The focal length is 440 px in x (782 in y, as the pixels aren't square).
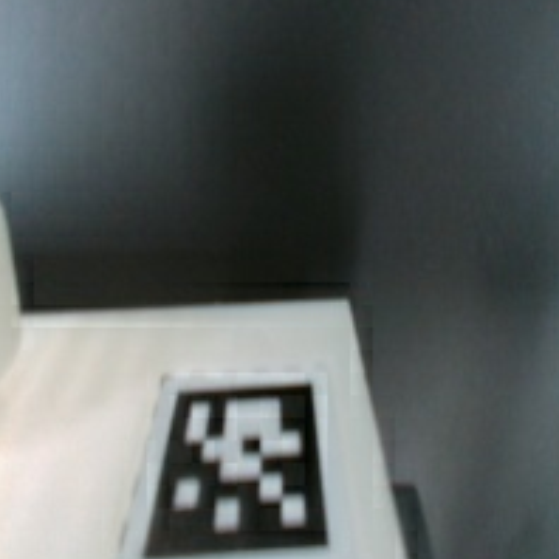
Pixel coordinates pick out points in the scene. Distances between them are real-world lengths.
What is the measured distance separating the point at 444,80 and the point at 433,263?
0.022m

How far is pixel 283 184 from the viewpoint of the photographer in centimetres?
9.3

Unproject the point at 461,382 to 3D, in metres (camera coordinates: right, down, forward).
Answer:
(0.041, 0.013, 0.101)

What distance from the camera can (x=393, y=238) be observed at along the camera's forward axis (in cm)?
9.5

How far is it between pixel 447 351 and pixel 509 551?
36 millimetres

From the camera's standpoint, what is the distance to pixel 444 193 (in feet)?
0.304

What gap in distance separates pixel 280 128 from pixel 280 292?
0.020 meters

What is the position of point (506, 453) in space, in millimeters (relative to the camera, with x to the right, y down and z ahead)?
(53, 23, 104)

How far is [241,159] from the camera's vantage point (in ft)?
0.304

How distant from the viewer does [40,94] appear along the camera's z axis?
91mm

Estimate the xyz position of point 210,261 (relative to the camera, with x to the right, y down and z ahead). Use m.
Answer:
(-0.015, -0.002, 0.097)

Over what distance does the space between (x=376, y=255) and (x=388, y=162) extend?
1.2 centimetres

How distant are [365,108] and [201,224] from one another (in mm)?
37

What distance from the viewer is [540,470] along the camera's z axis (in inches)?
4.11

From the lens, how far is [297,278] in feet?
0.319

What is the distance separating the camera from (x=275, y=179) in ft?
0.306

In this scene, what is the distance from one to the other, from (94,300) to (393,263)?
0.066m

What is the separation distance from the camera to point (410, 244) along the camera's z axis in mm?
95
